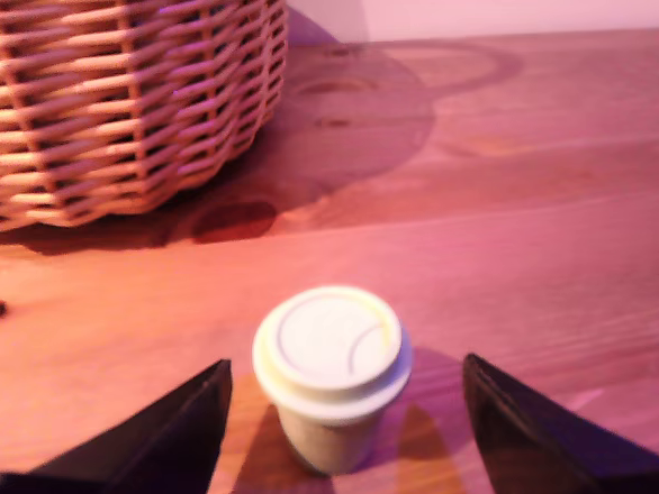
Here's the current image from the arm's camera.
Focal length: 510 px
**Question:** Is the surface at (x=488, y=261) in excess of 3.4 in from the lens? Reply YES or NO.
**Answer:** YES

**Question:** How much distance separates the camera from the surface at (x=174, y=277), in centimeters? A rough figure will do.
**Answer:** Approximately 19 cm

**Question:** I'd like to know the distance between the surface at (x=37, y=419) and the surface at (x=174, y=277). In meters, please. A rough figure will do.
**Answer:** Approximately 0.06 m

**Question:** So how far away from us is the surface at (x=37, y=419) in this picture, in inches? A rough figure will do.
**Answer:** Approximately 6 in

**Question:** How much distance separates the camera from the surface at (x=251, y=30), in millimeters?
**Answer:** Approximately 200 mm

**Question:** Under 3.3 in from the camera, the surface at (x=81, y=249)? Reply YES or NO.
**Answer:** NO

